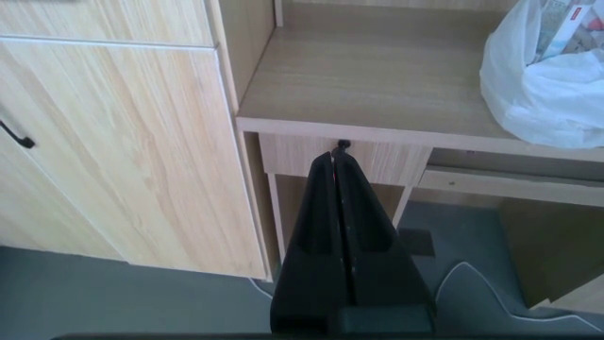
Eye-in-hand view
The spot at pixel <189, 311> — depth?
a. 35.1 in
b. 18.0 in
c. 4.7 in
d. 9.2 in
a
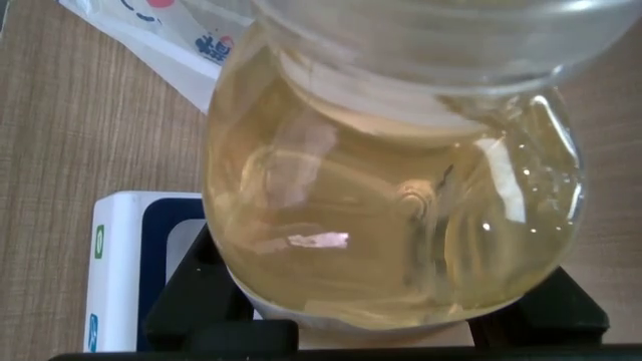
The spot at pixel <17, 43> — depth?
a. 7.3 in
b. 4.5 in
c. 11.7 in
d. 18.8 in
a
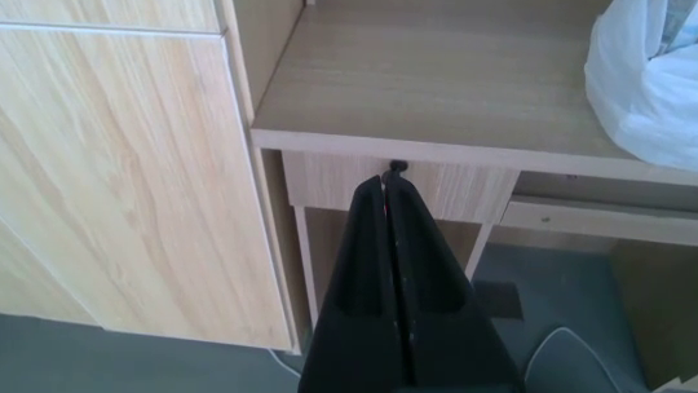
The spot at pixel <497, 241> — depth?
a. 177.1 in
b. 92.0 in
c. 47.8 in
c
